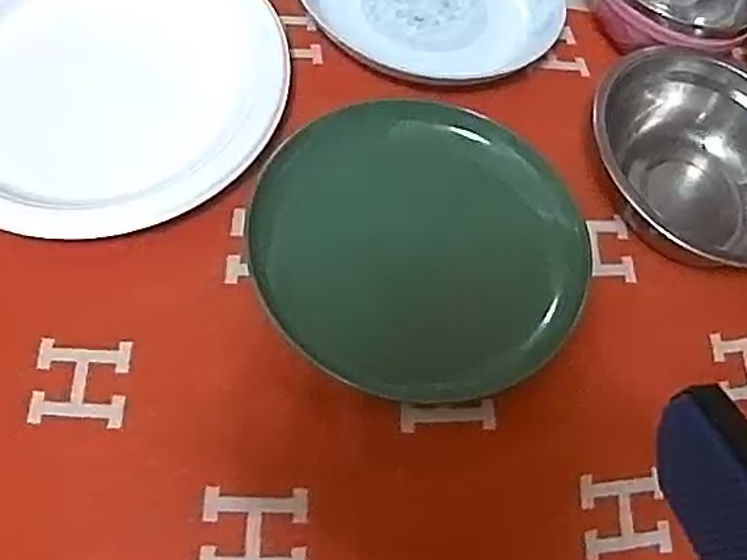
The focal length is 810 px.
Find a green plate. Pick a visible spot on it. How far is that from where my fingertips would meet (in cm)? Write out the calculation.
Where the fingertips would meet: pixel (309, 371), depth ≈ 13.1 cm
Green plate: pixel (418, 248), depth ≈ 41.1 cm
Forward = object depth - fingertip depth = 41.1 - 13.1 = 28.0 cm
Right of the fingertips ≈ 5.6 cm
Down from the fingertips ≈ 1.0 cm
Total distance = √(forward² + right² + down²) = √(28.0² + 5.6² + 1.0²) = 28.6 cm
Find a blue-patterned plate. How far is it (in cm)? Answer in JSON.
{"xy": [429, 3], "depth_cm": 52.1}
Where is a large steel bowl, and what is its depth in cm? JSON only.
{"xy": [709, 156], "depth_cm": 45.6}
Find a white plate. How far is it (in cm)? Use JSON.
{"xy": [96, 88], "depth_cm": 46.4}
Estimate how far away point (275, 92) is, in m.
0.45
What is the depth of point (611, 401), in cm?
36.8
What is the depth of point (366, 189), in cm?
42.7
